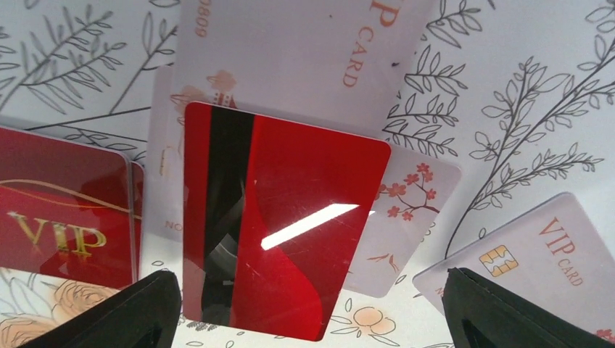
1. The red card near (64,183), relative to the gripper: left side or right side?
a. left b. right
a
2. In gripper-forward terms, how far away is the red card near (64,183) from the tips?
0.8cm.
